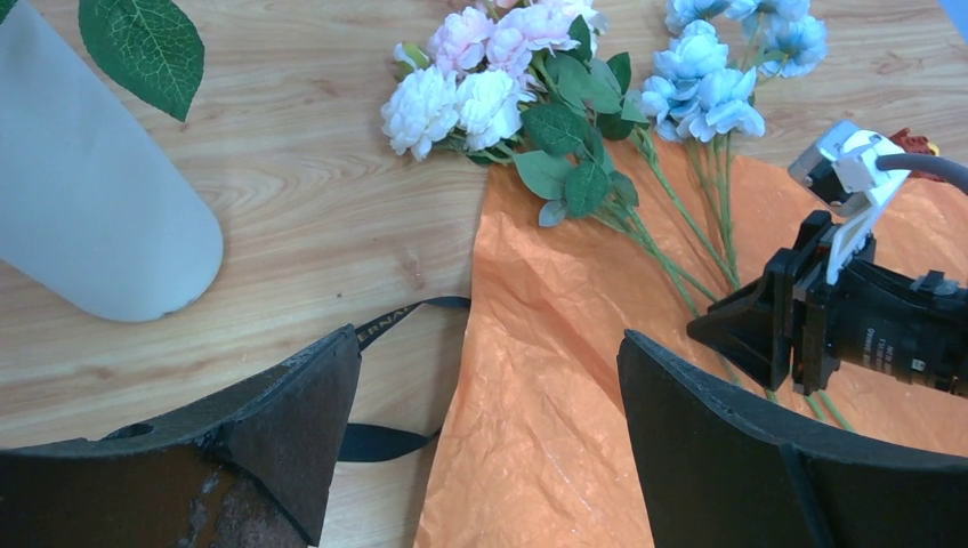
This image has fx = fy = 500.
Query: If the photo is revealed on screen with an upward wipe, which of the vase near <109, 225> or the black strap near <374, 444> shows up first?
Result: The black strap.
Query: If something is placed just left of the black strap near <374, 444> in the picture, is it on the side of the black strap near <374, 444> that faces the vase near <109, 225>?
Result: Yes.
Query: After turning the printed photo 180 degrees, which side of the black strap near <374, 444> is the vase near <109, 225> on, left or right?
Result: Right.
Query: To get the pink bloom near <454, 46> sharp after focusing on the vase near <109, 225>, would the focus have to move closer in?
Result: No.
